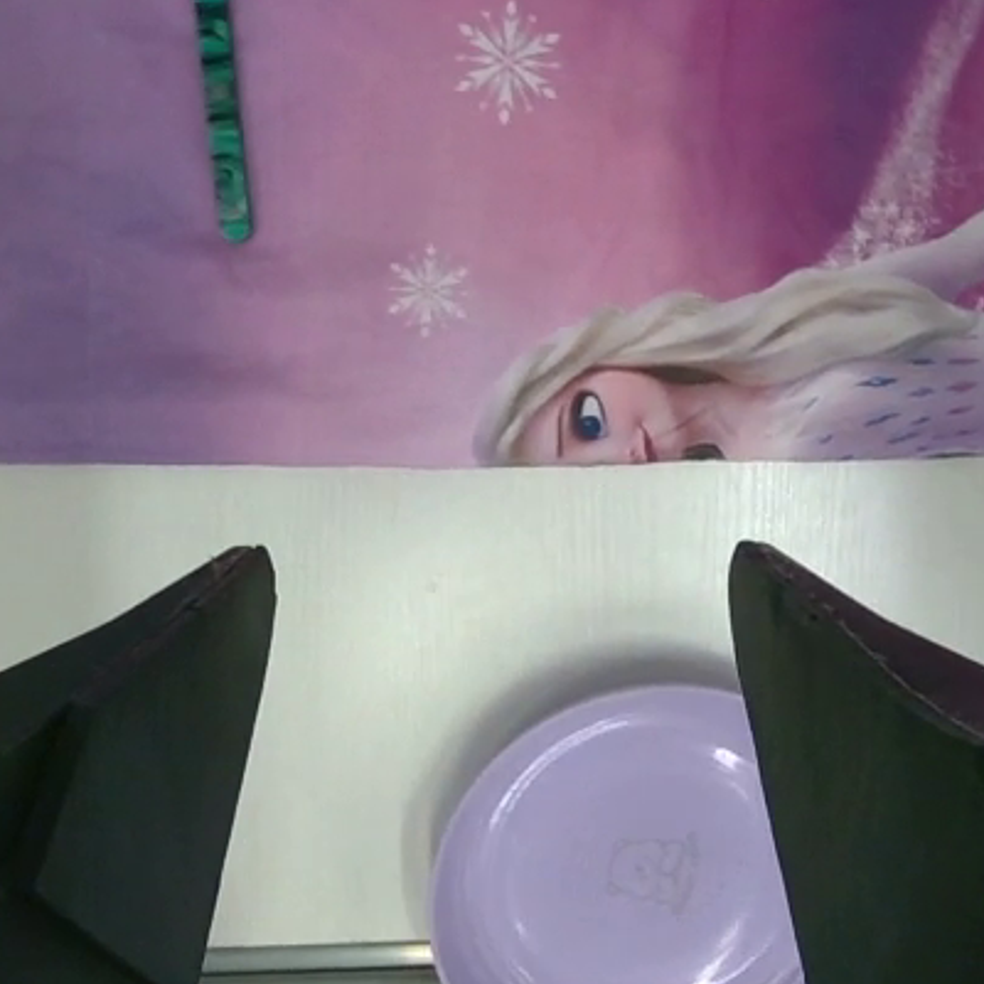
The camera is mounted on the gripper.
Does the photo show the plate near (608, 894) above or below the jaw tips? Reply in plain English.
The plate near (608, 894) appears below the jaw tips in the photo.
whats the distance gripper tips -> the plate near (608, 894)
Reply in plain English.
The Euclidean distance from the gripper fingertips to the plate near (608, 894) is 13.4 in.
